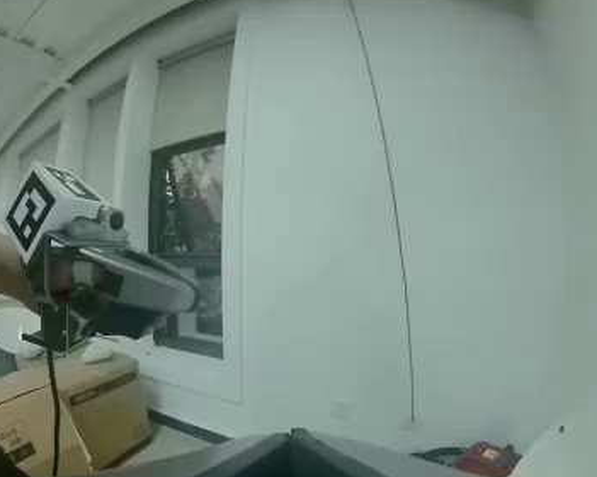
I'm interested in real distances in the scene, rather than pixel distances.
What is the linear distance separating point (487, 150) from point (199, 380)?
5.830 ft

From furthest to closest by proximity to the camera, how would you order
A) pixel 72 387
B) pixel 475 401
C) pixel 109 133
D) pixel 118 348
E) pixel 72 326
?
1. pixel 109 133
2. pixel 118 348
3. pixel 475 401
4. pixel 72 387
5. pixel 72 326

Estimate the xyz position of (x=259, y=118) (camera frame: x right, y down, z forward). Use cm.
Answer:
(-18.1, -58.0, 123.1)

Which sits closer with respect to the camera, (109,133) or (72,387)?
(72,387)

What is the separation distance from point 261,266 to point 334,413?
0.77 metres

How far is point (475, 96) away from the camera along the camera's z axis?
3.288ft

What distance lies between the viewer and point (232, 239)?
1.20m

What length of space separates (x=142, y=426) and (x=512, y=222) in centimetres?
205.4

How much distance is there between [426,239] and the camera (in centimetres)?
98.9

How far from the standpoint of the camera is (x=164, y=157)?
168.5cm

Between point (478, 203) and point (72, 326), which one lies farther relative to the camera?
point (478, 203)

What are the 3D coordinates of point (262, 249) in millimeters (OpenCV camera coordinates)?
(-161, 47, 1162)

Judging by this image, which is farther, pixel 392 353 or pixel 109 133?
pixel 109 133

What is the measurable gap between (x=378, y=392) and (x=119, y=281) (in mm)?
1122

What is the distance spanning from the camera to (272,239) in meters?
1.15

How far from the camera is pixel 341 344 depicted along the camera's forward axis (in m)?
1.02

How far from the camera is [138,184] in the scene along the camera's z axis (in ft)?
5.10

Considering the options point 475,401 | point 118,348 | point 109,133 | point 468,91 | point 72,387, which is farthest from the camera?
point 109,133

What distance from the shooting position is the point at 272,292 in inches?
44.42

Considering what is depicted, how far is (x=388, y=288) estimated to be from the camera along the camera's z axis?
1.00m

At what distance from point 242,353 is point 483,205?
4.138ft

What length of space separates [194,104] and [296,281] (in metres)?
1.30

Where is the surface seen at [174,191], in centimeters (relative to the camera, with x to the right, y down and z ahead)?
(-82.0, -33.9, 166.0)
